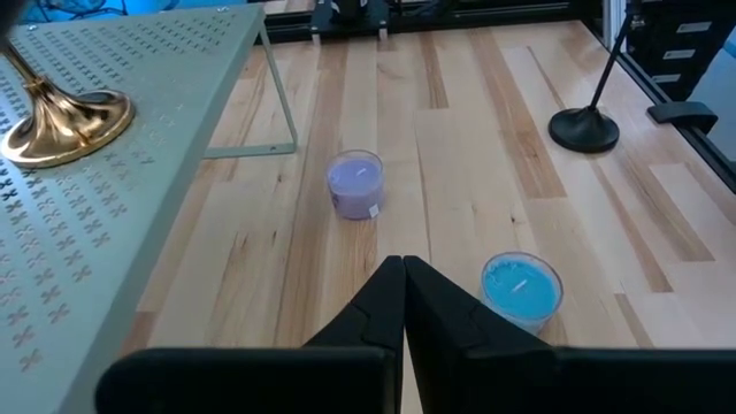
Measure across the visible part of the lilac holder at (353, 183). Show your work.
Real size ≈ 5.2 cm
Opposite edges: (328, 185), (384, 185)
Apparent size = 384 - 328 = 56 px
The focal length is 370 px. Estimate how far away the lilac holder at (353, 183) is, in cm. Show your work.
Distance from the camera = focal length * real size / apparent size = 370 * 5.2 / 56 = 34.4 cm
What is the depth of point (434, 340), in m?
0.073
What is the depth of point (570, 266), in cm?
31.0
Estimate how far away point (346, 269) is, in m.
0.327
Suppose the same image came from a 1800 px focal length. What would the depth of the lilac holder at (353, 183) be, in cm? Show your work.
Distance from the camera = focal length * real size / apparent size = 1800 * 5.2 / 56 = 167.1 cm
